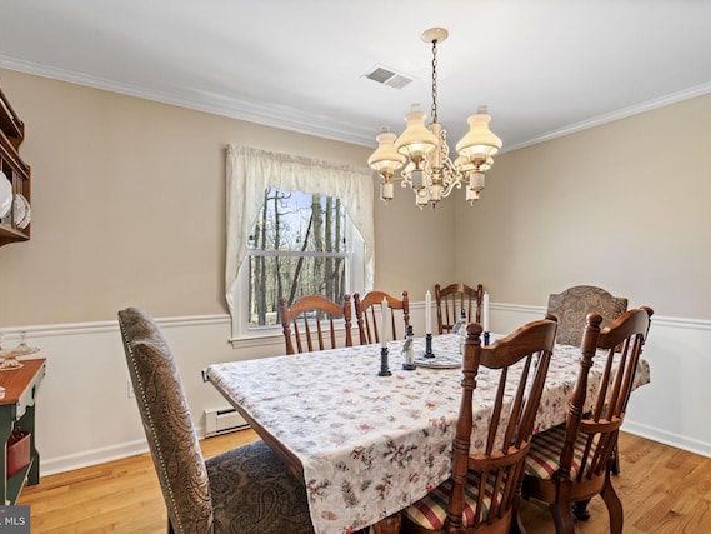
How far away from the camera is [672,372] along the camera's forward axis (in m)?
2.79

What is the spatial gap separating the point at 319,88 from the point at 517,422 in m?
2.33

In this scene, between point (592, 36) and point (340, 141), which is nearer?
point (592, 36)

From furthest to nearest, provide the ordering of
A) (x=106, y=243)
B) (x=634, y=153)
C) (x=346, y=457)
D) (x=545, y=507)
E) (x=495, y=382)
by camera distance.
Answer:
(x=634, y=153), (x=106, y=243), (x=545, y=507), (x=495, y=382), (x=346, y=457)

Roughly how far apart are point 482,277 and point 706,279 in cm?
171

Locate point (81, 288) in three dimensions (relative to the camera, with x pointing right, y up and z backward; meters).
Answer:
(-1.69, -0.13, -2.37)

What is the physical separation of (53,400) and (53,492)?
497 millimetres

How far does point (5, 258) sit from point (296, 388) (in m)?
1.93

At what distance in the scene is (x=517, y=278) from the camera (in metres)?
3.72

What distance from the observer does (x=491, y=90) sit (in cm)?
268

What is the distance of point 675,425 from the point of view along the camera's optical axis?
2759 mm

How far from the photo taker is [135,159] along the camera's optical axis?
2.53 metres

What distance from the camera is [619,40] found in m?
2.11

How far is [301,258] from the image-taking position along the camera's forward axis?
3284mm

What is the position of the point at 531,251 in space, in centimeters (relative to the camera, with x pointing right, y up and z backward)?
(160, 14, -362)

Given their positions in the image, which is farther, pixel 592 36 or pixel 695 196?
pixel 695 196

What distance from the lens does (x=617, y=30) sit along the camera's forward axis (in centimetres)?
202

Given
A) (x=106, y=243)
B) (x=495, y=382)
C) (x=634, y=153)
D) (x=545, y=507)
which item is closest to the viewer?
(x=495, y=382)

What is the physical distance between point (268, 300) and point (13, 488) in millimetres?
1787

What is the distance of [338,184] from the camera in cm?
333

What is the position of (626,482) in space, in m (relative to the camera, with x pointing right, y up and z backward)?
(1.54, -1.22, -2.27)

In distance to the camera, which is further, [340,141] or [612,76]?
[340,141]

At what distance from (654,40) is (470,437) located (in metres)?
2.31
